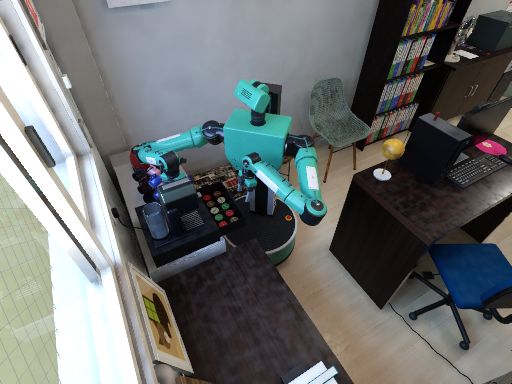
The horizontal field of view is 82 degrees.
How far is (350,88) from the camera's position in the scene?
116.05 inches

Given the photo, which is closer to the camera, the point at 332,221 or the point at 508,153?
the point at 508,153

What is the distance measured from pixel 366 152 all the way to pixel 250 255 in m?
2.22

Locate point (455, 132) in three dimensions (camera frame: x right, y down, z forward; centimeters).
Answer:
(101.0, -30.1, 148.0)

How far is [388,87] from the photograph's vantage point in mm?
2741

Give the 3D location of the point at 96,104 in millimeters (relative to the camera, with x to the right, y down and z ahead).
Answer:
(-976, -536, 1789)

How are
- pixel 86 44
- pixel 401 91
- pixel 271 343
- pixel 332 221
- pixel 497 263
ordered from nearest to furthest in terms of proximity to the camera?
pixel 271 343 < pixel 86 44 < pixel 497 263 < pixel 332 221 < pixel 401 91

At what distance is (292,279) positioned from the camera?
213.1 centimetres

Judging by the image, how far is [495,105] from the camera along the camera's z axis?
1555mm

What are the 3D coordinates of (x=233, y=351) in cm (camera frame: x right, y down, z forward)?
(-9.2, 65.4, 119.8)

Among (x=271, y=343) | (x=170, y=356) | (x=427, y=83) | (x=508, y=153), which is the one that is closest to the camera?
(x=170, y=356)

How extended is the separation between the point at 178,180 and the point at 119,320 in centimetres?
60.3

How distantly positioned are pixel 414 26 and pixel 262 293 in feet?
8.08

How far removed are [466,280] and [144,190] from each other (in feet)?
6.16

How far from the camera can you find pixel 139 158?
1.59 m

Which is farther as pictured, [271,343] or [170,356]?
[271,343]

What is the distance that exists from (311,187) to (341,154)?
202.7 centimetres

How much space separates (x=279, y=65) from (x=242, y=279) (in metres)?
1.74

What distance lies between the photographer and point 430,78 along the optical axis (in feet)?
10.02

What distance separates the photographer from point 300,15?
7.136 feet

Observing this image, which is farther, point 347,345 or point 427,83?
point 427,83

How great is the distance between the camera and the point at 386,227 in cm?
165.3

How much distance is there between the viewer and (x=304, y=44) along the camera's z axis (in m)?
2.35
